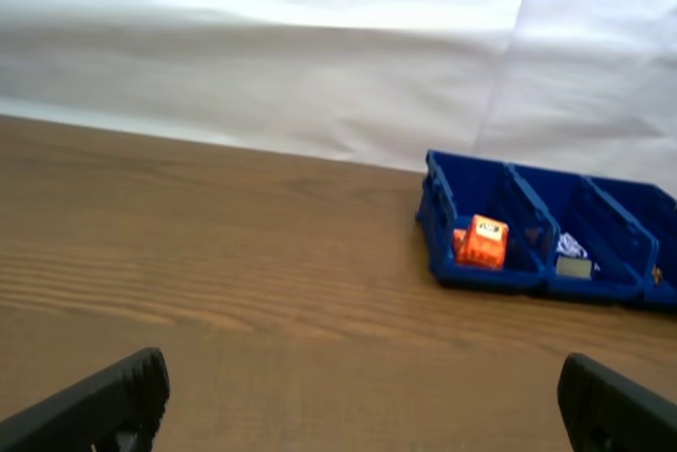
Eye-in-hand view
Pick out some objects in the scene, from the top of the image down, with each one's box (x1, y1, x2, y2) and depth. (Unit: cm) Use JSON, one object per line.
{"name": "blue plastic bin", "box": [417, 151, 554, 291], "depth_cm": 50.0}
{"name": "blue plastic bin", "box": [514, 166, 658, 300], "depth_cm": 40.9}
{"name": "orange box", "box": [456, 215, 509, 269], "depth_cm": 39.2}

